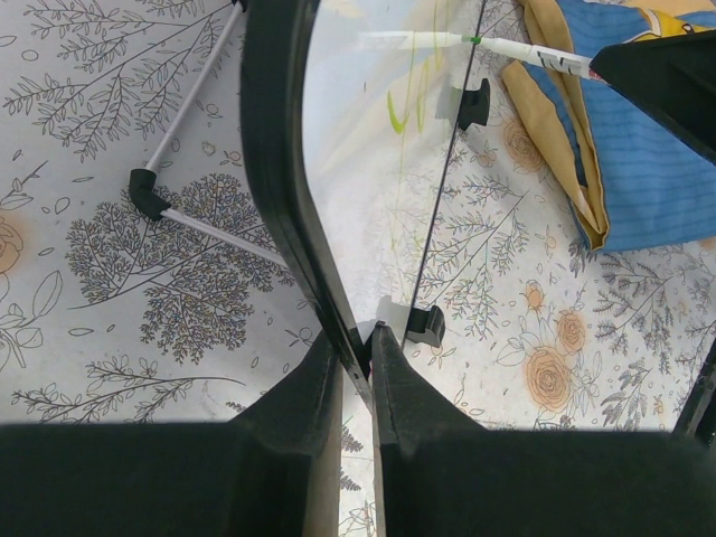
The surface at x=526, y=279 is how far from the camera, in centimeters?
32.3 cm

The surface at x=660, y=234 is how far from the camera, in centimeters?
38.5 cm

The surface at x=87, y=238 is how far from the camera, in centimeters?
21.3 cm

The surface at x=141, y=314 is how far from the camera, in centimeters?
21.4 cm

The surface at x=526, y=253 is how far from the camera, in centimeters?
32.9 cm

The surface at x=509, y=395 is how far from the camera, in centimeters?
29.0 cm

